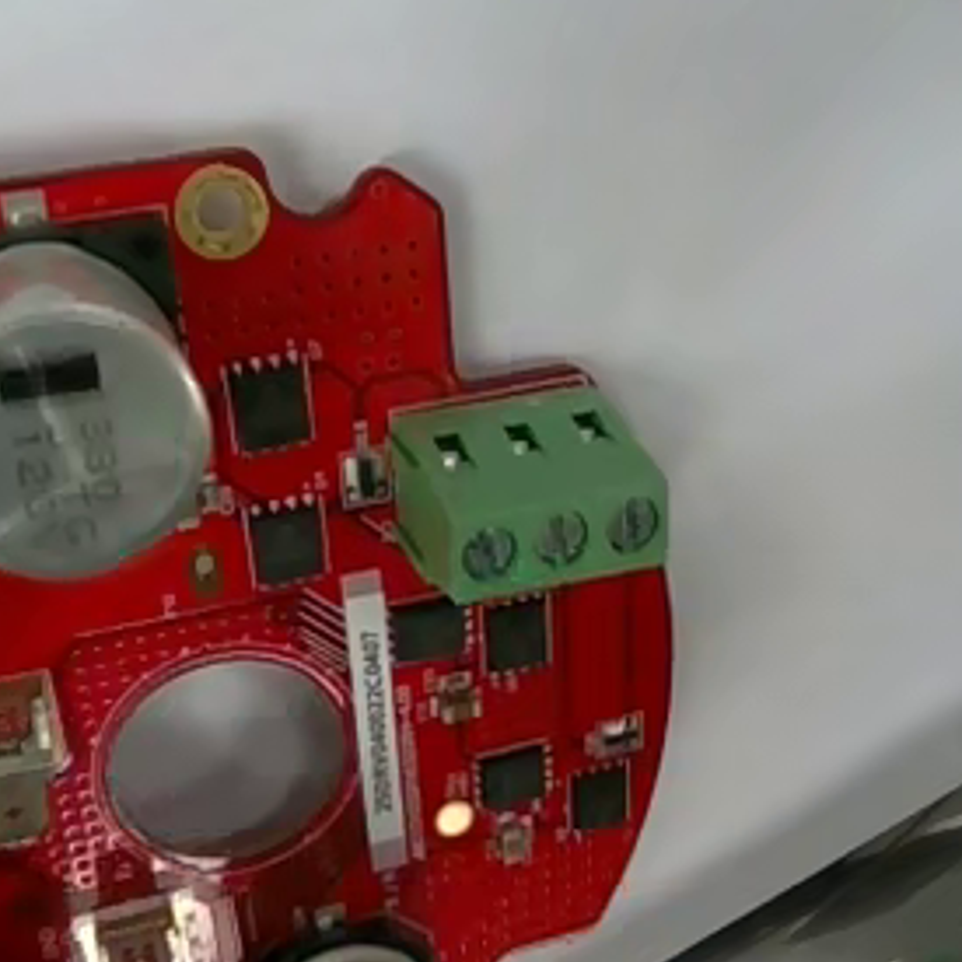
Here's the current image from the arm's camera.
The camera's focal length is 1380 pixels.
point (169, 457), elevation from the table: 24 mm.
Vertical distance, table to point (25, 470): 26 mm.
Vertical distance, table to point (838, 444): 0 mm.
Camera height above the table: 95 mm.
